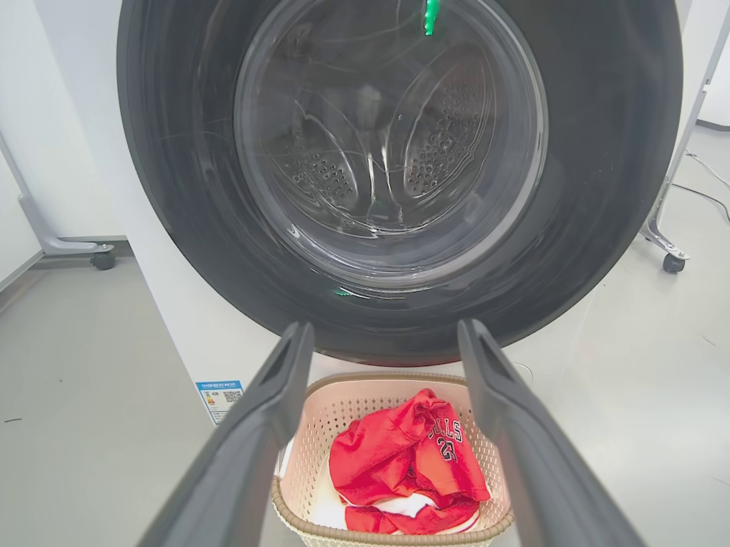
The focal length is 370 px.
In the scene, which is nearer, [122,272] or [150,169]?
[150,169]

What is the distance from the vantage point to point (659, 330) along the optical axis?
2.554 ft

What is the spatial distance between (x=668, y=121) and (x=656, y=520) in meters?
0.515

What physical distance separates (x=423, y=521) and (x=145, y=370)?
608 mm

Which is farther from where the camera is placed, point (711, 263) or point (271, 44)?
point (711, 263)

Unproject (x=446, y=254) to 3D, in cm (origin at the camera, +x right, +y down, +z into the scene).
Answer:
(9.7, -2.1, 43.4)

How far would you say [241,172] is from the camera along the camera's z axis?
0.394 metres

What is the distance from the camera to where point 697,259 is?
103.5 cm

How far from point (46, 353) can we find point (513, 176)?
38.00 inches

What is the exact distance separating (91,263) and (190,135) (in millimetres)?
970

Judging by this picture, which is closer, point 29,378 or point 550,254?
point 550,254

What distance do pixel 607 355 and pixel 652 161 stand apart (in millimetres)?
576

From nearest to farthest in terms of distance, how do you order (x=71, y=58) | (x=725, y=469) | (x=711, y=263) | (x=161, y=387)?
(x=71, y=58) → (x=725, y=469) → (x=161, y=387) → (x=711, y=263)

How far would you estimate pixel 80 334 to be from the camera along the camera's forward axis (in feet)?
2.772

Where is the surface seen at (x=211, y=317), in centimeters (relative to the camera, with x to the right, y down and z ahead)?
(-18.8, 5.6, 47.0)

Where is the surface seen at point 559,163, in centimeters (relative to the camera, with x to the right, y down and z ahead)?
(18.3, -10.3, 34.5)

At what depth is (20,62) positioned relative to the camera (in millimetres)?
803

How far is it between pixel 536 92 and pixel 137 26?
0.337 m

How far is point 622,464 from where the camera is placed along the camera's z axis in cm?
52.6

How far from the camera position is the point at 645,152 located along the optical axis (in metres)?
0.284

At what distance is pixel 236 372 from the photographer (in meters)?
0.519

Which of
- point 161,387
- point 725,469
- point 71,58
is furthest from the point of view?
point 161,387

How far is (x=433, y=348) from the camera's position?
412 mm
